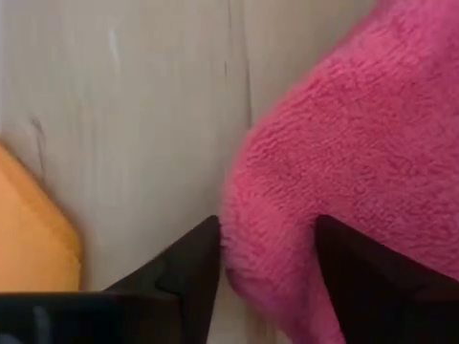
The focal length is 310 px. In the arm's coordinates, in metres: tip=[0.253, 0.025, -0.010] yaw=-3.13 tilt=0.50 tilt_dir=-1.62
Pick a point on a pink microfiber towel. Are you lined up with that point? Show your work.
Pink microfiber towel: at (403, 146)
Going straight down, the gripper lands at: (274, 226)
Error right in the picture ≈ 0.041 m
Error up in the picture ≈ 0.027 m
Picture right, in the arm's axes = (cos(yaw), sin(yaw)) = (cos(-3.13), sin(-3.13)) = (-1.000, -0.012)
Picture up, in the arm's axes = (-sin(yaw), cos(yaw)) = (0.012, -1.000)
Move = error right × picture right + error up × picture up = 0.041 × (-1.000, -0.012) + 0.027 × (0.012, -1.000) = (-0.041, -0.027) m
Target = tip + move = (0.253, 0.025) + (-0.041, -0.027) = (0.212, -0.002) m
Length of the move = √((-0.041)² + (-0.027)²) = 0.049 m
Lined up (within 0.02 m)? 0.049 ≥ 0.02, so no
